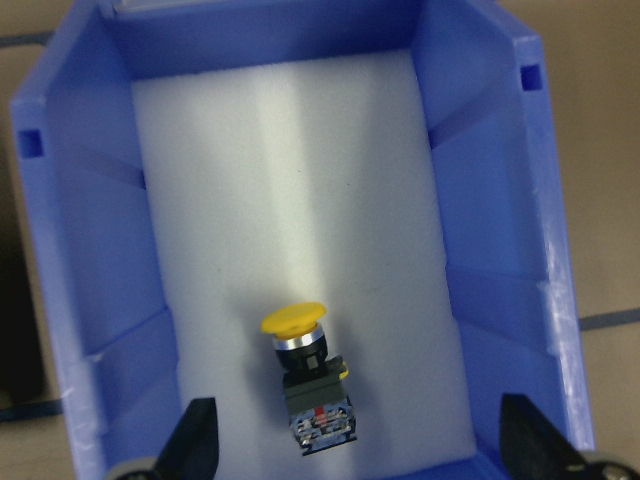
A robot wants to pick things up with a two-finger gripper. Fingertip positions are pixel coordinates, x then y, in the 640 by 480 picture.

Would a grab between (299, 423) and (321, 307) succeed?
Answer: No

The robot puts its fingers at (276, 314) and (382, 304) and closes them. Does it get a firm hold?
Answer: No

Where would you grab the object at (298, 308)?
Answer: [[266, 382], [359, 351]]

